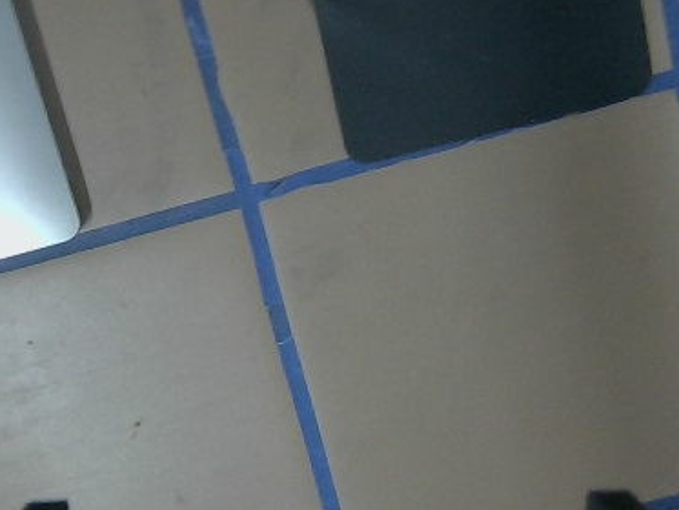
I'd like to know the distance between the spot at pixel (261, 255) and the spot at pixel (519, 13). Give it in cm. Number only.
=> 18.2
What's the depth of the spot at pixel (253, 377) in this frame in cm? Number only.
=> 46.9
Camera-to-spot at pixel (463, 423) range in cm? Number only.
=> 48.8
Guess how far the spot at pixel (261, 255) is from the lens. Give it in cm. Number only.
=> 45.3
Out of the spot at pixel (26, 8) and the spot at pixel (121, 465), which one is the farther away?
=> spot at pixel (121, 465)
